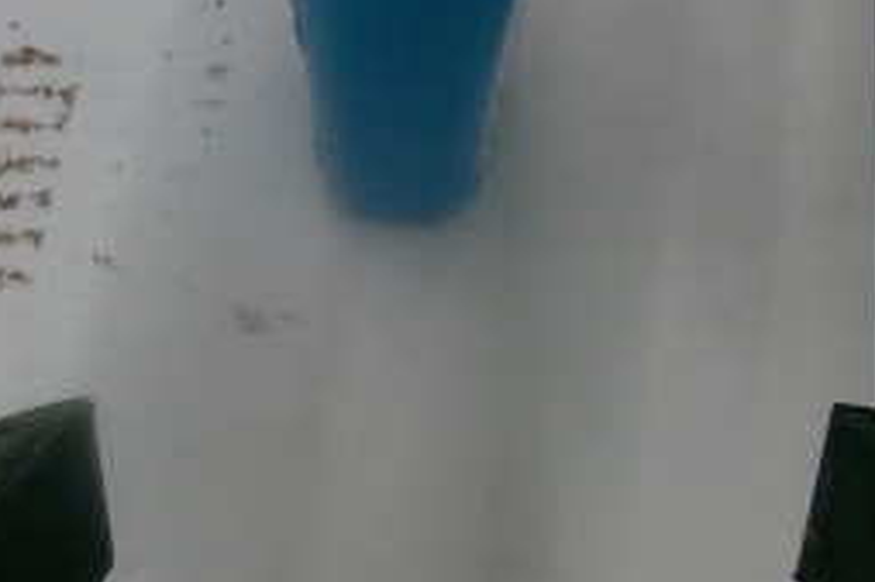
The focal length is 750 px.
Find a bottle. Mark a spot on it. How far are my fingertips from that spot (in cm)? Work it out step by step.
Where the fingertips would meet: pixel (443, 453), depth ≈ 11.4 cm
Bottle: pixel (408, 94), depth ≈ 14.8 cm
Forward = object depth - fingertip depth = 14.8 - 11.4 = 3.4 cm
Right of the fingertips ≈ -0.4 cm
Down from the fingertips ≈ -6.9 cm
Straight-line distance = sqrt(forward^2 + right^2 + down^2) = sqrt(3.4^2 + (-0.4)^2 + (-6.9)^2) = 7.7 cm
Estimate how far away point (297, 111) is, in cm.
20.9
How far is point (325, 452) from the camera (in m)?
0.190
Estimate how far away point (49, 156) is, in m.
0.207
